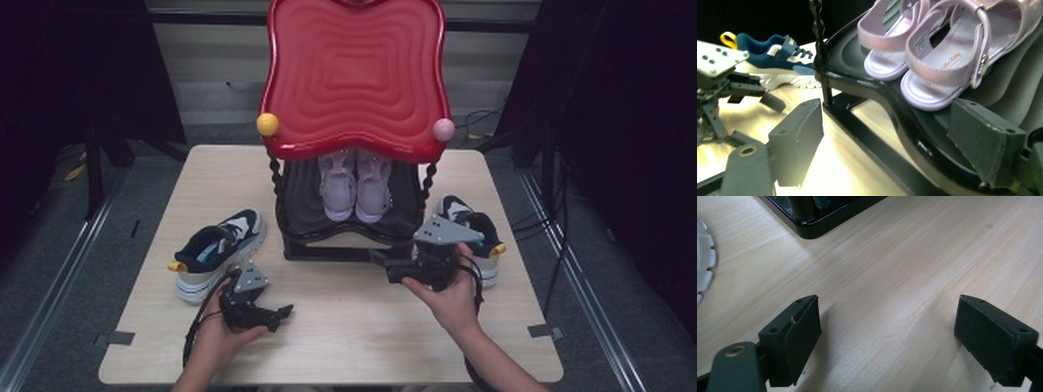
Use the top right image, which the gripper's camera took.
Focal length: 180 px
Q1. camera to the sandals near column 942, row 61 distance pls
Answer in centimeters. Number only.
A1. 17.9

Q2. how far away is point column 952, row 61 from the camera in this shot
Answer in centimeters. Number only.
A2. 17.5

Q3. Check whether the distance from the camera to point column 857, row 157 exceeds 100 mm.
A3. Yes.

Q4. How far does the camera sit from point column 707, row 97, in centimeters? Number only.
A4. 22.3

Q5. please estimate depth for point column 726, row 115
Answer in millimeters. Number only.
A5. 307

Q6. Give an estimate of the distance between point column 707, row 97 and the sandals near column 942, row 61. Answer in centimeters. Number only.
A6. 28.5

